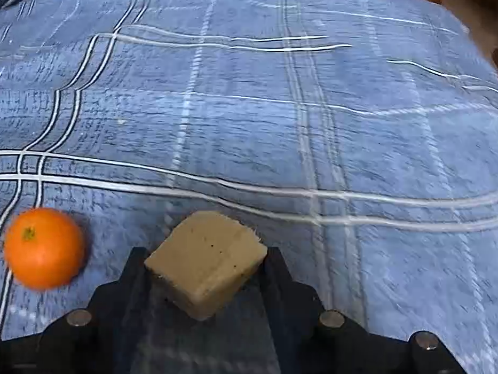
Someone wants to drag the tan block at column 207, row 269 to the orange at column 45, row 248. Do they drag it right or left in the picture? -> Left.
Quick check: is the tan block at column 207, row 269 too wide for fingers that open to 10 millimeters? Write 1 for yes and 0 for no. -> 1
